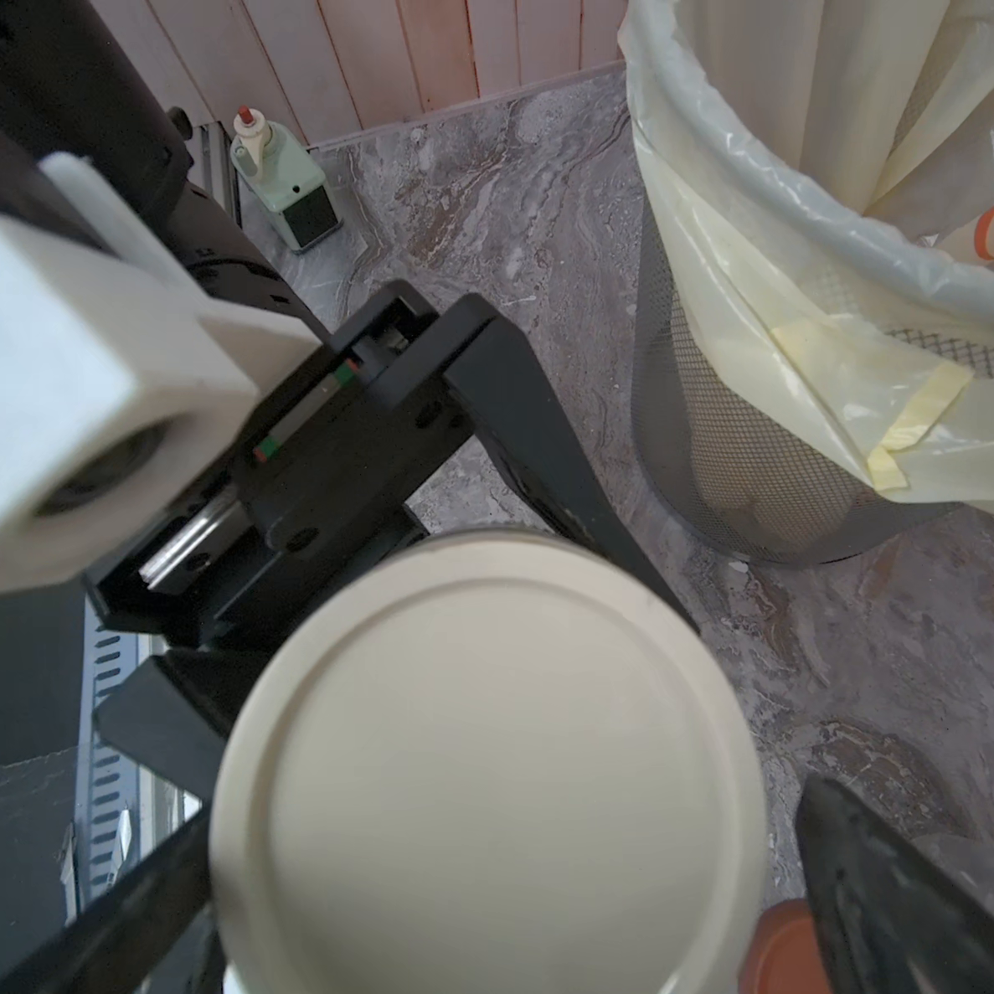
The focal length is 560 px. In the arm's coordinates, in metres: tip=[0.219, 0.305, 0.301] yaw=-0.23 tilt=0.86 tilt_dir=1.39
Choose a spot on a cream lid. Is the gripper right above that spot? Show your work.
Cream lid: at (486, 782)
Spot straight below the gripper: (539, 816)
Gap right in the image ≈ -0.007 m
Gap up in the image ≈ 0.004 m
Image right, in the arm's axes = (cos(yaw), sin(yaw)) = (cos(-0.23), sin(-0.23)) = (0.974, -0.228)
Image up, in the arm's axes = (-sin(yaw), cos(yaw)) = (0.228, 0.974)
Move = gap right × image right + gap up × image up = -0.007 × (0.974, -0.228) + 0.004 × (0.228, 0.974) = (-0.006, 0.005) m
New position = tip + move = (0.219, 0.305) + (-0.006, 0.005) = (0.213, 0.310) m
Distance to move = √((-0.006)² + 0.005²) = 0.008 m
Lined up (within 0.02 m)? 0.008 < 0.02, so yes
